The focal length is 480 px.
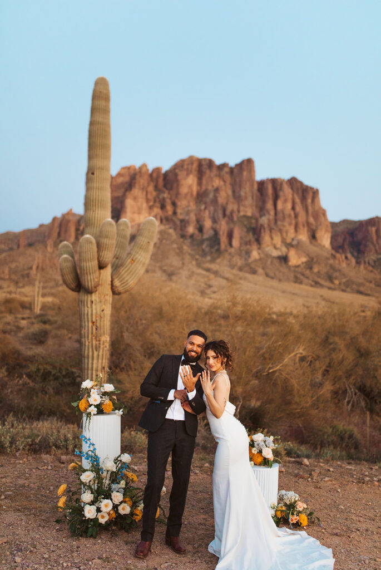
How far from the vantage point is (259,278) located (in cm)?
5253

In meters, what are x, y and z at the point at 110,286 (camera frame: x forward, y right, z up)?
(9.27, -1.54, -0.03)

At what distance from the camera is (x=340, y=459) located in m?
7.84

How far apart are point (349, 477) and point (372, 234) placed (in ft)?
261

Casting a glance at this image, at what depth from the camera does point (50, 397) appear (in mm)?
11758

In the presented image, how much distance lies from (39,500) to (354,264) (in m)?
63.0

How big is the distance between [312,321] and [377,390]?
10.2 feet

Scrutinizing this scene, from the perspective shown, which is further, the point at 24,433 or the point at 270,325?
the point at 270,325

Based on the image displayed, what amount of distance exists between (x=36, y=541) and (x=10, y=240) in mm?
62218

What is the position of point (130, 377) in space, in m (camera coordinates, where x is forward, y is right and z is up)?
(11.80, -1.48, -2.29)

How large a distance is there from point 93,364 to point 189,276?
129ft

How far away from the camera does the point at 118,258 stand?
9656 mm

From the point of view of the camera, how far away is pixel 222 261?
57875mm

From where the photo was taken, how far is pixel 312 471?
265 inches

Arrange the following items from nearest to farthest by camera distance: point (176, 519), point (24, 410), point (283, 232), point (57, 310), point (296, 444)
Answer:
1. point (176, 519)
2. point (296, 444)
3. point (24, 410)
4. point (57, 310)
5. point (283, 232)

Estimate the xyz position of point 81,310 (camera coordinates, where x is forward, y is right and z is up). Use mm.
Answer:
(8906, -2033, -472)

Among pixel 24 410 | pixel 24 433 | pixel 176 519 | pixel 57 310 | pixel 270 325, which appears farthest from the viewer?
pixel 57 310

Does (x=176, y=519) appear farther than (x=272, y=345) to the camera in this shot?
No

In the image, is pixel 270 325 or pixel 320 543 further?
pixel 270 325

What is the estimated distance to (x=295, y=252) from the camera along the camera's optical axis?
6359 cm

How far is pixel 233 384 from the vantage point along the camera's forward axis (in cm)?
1065

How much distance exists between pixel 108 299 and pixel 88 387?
15.0 ft

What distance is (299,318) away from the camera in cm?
1462
